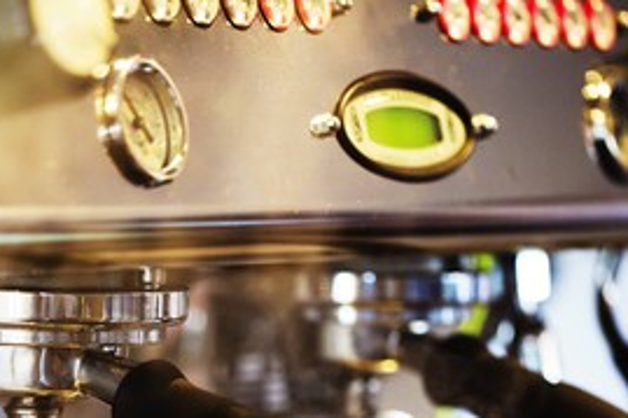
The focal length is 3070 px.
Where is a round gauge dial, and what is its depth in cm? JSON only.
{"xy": [143, 122], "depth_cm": 95.4}
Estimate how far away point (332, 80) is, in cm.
101.2
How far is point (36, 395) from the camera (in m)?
0.982
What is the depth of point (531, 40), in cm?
108.7
